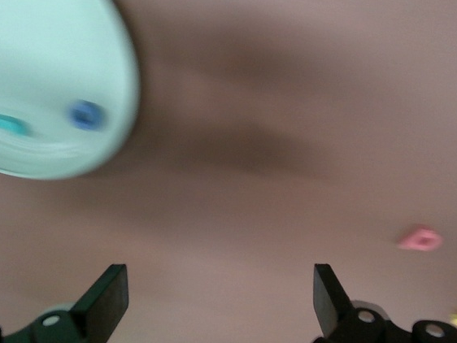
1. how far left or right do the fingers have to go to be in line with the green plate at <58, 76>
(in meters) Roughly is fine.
Estimate: 0.14 meters left.
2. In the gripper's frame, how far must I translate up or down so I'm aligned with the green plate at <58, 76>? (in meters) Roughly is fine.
You'd move 0.11 meters up.
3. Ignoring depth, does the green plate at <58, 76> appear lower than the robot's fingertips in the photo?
No.
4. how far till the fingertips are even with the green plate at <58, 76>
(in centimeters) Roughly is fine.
Roughly 10 centimeters ahead of the tips.
